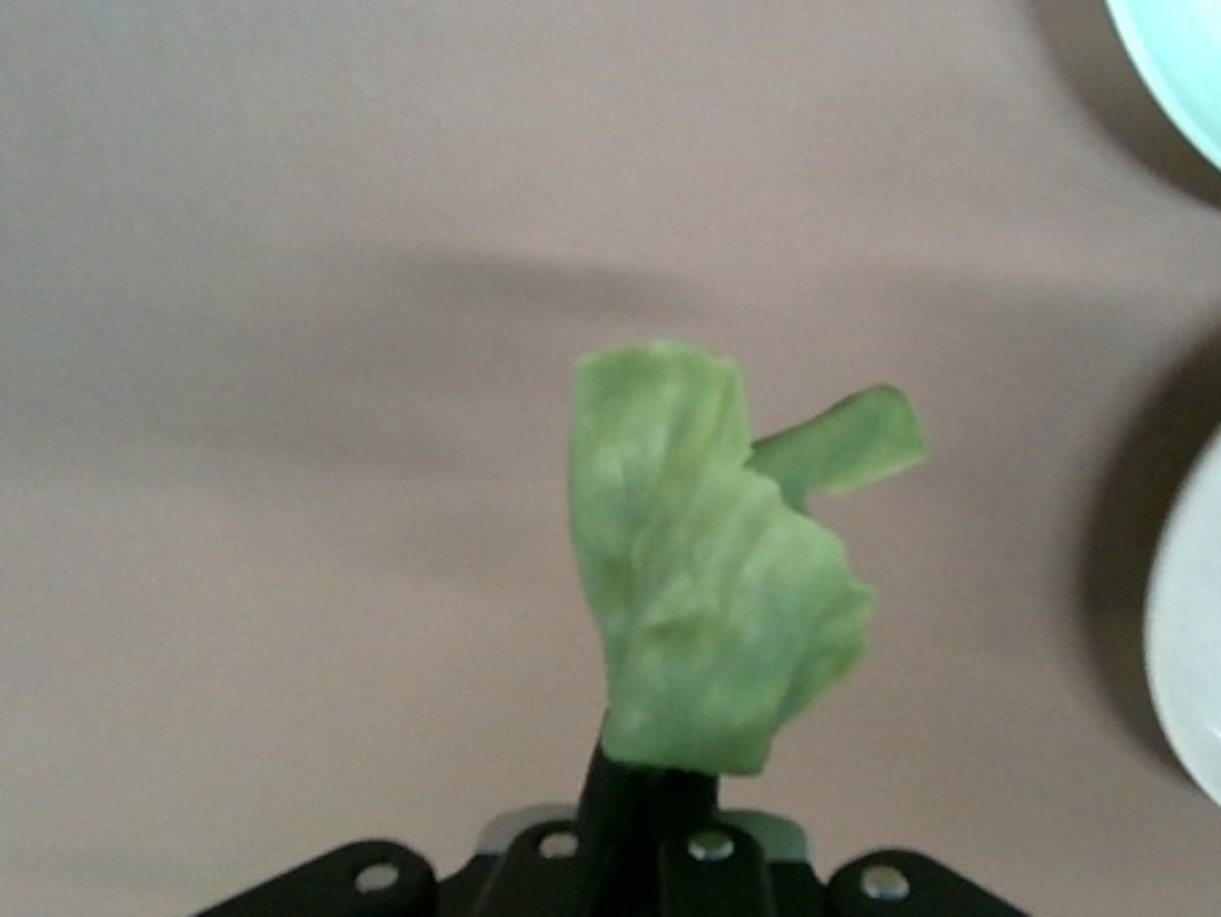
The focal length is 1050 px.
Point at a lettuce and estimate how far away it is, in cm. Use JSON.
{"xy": [705, 584], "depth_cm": 13.7}
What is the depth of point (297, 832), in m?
0.355
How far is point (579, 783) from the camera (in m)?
0.344
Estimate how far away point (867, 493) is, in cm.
30.0
